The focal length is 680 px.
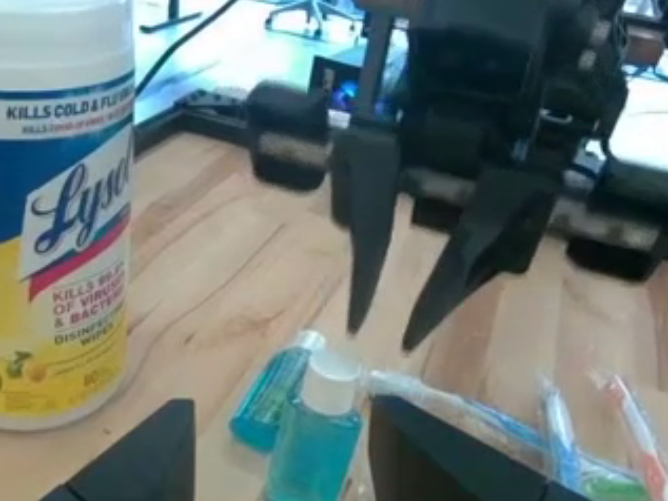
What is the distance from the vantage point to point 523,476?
7.9 cm

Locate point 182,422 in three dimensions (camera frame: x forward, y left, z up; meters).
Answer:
(0.092, 0.021, -0.024)

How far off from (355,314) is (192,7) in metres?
4.60

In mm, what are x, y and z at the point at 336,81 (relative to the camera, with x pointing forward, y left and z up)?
(2444, 3, 582)

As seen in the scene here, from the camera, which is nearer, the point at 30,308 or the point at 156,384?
the point at 30,308

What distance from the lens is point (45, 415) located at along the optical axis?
0.33 meters

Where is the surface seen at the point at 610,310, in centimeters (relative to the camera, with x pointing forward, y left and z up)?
(55.7, -20.8, -4.8)

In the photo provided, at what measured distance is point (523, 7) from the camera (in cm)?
26.1

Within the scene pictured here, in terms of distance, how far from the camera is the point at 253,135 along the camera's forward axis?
323 mm

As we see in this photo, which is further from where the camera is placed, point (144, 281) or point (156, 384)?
point (144, 281)

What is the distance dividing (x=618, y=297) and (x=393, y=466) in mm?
531

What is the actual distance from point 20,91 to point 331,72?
2.28m

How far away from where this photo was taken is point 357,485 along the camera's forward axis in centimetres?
34.8

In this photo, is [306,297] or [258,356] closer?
[258,356]

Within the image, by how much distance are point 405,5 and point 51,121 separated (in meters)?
1.74

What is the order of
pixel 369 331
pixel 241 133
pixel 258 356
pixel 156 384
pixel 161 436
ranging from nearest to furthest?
pixel 161 436
pixel 156 384
pixel 258 356
pixel 369 331
pixel 241 133

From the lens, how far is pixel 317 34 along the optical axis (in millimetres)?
4092

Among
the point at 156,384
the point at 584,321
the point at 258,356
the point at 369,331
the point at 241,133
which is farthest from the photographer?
the point at 241,133

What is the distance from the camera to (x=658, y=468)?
1.328ft

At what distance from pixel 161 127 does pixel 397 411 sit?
0.66 m

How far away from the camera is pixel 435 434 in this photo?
0.09 metres

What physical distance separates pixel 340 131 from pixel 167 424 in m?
0.22

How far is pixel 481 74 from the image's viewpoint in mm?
286
